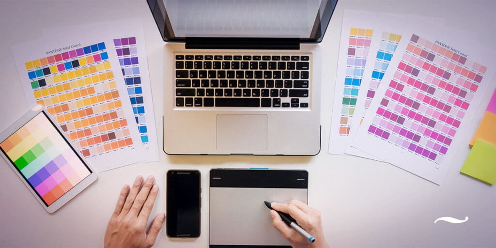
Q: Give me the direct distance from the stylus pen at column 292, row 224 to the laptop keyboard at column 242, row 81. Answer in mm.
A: About 306 mm
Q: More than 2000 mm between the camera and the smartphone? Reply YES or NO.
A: NO
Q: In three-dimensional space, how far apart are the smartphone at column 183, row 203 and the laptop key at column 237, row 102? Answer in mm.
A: About 246 mm
